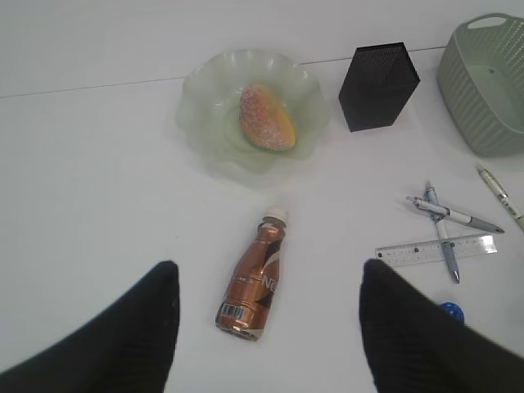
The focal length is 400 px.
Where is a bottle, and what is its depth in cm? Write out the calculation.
Pixel: (242, 313)
Edges: (235, 335), (278, 208)
Span in the image = sqrt((278 - 235)^2 + (335 - 208)^2) = 134 px
Physical span ≈ 16.4 cm
Depth = focal length * physical span / span in the image = 400 * 16.4 / 134 = 49.0 cm
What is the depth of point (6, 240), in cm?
53.4
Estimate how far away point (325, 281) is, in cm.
53.5
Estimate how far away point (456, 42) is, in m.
0.61
